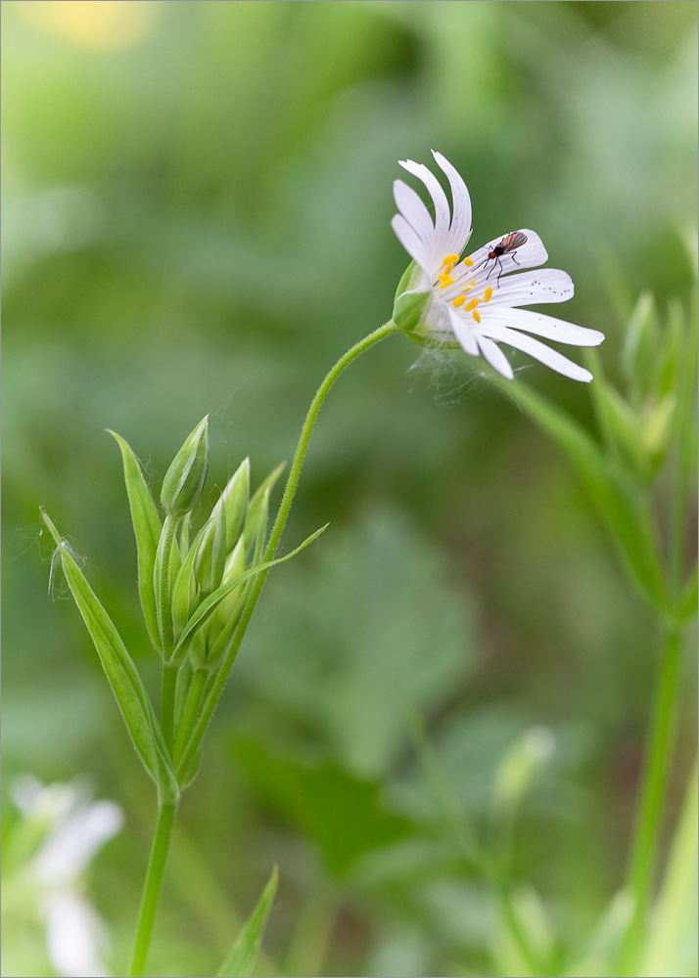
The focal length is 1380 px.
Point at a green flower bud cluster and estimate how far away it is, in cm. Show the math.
Location: (206, 558)
Edges: (192, 664), (208, 420)
Apparent span = sqrt((208 - 192)**2 + (664 - 420)**2) = 245 px
True span ~ 2.1 cm
Depth = focal length * true span / apparent span = 1380 * 2.1 / 245 = 11.8 cm
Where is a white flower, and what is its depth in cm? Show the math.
Location: (483, 280)
Edges: (395, 182), (577, 379)
Apparent span = sqrt((577 - 395)**2 + (379 - 182)**2) = 268 px
True span ~ 2.3 cm
Depth = focal length * true span / apparent span = 1380 * 2.3 / 268 = 11.8 cm
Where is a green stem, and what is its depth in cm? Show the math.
Location: (275, 533)
Edges: (181, 768), (389, 322)
Apparent span = sqrt((389 - 181)**2 + (768 - 322)**2) = 492 px
True span ~ 4.1 cm
Depth = focal length * true span / apparent span = 1380 * 4.1 / 492 = 11.5 cm
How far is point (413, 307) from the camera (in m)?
0.12
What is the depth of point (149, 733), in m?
0.12
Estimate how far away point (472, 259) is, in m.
0.12
